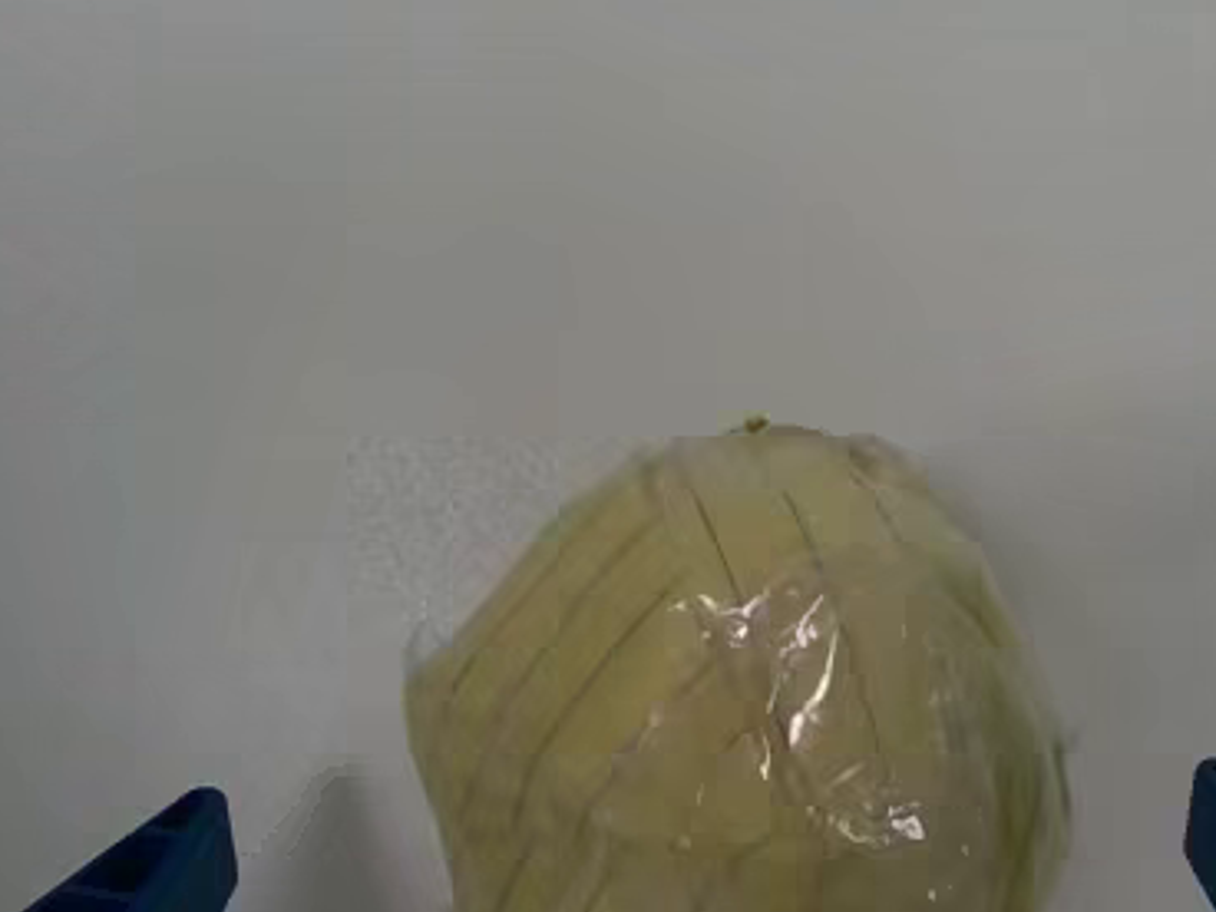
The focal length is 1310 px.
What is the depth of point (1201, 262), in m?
0.18
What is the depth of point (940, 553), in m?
0.12
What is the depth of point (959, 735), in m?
0.11
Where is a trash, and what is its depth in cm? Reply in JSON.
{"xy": [748, 768], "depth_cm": 10.7}
